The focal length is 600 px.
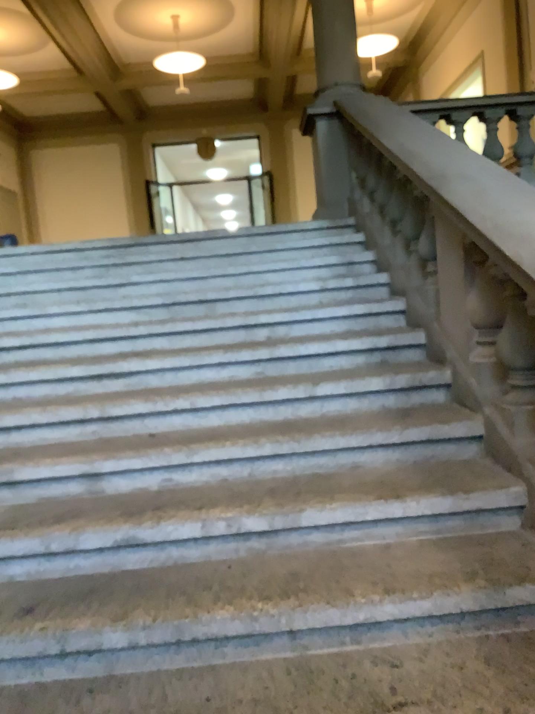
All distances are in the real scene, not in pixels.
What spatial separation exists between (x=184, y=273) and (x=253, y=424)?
1689mm

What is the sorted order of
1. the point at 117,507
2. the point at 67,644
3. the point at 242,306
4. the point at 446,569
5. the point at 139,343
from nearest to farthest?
the point at 67,644
the point at 446,569
the point at 117,507
the point at 139,343
the point at 242,306

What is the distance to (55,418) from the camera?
260 cm

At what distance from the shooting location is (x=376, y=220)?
4055 mm

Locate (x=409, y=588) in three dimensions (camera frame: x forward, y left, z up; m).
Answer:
(1.65, -0.39, -0.66)

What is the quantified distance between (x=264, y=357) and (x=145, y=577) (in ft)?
4.37

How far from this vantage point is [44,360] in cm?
304

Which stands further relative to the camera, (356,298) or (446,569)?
(356,298)

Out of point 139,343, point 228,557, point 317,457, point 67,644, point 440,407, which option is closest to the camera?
point 67,644

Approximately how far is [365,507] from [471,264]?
1067 mm

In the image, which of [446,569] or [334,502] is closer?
[446,569]

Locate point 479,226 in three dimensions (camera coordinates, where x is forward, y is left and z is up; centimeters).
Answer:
(197, -70, 40)

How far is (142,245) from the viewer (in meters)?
4.38

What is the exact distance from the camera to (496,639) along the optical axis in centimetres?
161

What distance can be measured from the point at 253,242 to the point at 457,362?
2.05 metres

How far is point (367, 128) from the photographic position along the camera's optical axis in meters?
3.64

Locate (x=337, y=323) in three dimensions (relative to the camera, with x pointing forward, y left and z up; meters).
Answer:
(3.19, -0.38, 0.14)

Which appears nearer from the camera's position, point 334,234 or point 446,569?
point 446,569

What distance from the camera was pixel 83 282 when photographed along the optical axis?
386cm

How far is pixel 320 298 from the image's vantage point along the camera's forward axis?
346 centimetres

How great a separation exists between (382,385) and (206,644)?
1378mm

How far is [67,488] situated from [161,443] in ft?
1.27

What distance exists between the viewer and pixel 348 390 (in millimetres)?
2631
